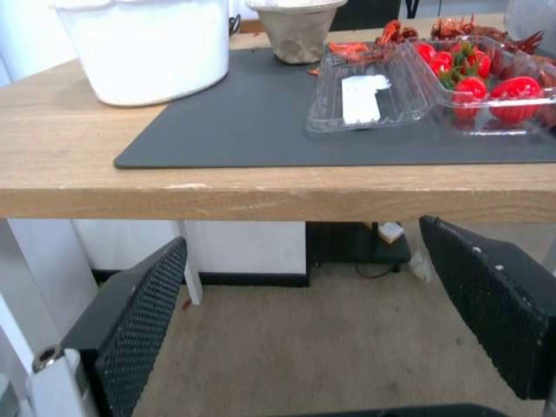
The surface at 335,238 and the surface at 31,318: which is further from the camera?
The surface at 335,238.

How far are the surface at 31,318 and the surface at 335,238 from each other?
39.3 inches.

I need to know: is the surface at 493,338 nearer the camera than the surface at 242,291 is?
Yes.

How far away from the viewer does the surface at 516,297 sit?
2.8 inches.

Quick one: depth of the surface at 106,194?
8.8 inches.

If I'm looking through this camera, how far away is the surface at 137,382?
3.2 inches.

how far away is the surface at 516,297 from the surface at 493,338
0.6 inches.

